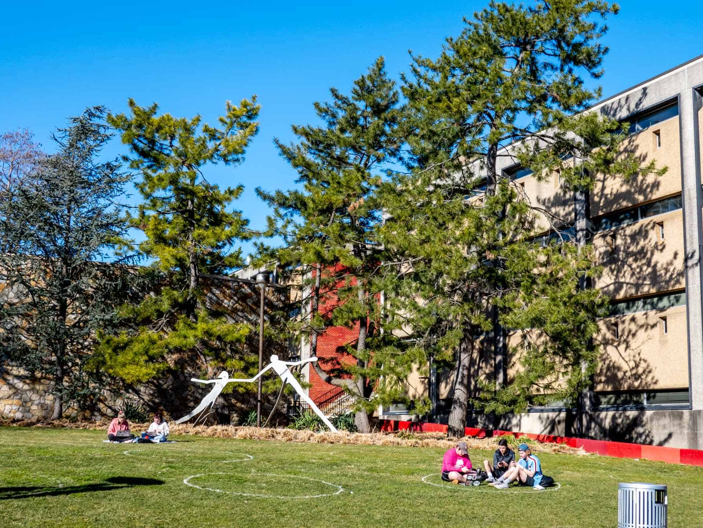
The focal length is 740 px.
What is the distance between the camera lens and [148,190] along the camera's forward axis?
2810cm

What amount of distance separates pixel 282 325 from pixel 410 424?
6447mm

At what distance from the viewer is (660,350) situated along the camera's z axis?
75.9 feet

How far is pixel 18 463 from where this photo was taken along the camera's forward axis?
12.8 metres

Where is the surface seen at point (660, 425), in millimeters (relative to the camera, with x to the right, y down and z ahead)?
(9370, 4902, 22628)

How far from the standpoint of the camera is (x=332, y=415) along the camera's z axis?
2973cm

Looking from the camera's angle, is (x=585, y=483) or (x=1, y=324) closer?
(x=585, y=483)

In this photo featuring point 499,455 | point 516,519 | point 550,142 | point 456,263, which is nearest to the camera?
point 516,519

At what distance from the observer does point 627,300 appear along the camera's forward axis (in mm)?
24641

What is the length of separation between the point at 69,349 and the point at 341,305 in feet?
34.1

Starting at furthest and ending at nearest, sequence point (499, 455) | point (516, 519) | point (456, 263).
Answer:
point (456, 263)
point (499, 455)
point (516, 519)

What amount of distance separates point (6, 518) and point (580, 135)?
739 inches

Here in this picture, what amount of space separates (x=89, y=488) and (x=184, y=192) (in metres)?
19.0

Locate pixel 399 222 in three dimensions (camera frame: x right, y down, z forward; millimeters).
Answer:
(1549, -1347, 23832)

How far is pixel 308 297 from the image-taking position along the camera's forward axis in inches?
1148

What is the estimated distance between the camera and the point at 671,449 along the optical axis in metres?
19.2

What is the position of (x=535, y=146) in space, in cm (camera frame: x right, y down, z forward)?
(580, -370, 2349)

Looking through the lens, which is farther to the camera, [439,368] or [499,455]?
[439,368]

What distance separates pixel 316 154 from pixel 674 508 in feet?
71.1

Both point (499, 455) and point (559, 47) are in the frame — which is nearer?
point (499, 455)

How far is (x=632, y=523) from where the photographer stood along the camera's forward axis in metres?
7.51

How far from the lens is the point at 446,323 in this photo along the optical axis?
2421 cm

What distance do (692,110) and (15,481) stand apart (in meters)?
21.0
